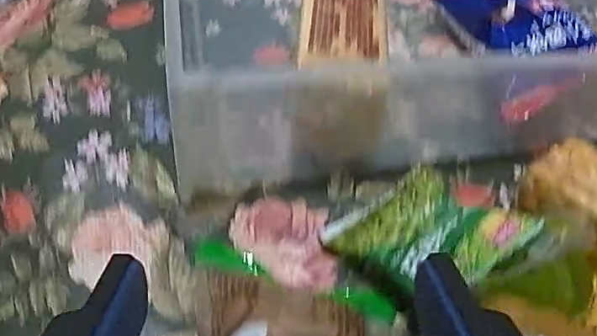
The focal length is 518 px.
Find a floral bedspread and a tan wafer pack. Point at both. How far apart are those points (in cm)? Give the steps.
Floral bedspread: pixel (13, 125), depth ≈ 22.7 cm
Tan wafer pack: pixel (343, 16), depth ≈ 21.3 cm
Gap across the image ≈ 16.3 cm
Depth gap = 22.7 − 21.3 = 1.4 cm
Total distance = √(gap across the image² + depth gap²) = √(16.3² + 1.4²) = 16.4 cm
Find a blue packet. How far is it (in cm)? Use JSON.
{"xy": [513, 16], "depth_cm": 25.5}
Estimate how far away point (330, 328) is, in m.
0.15
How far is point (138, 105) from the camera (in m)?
0.24
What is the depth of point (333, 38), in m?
0.20
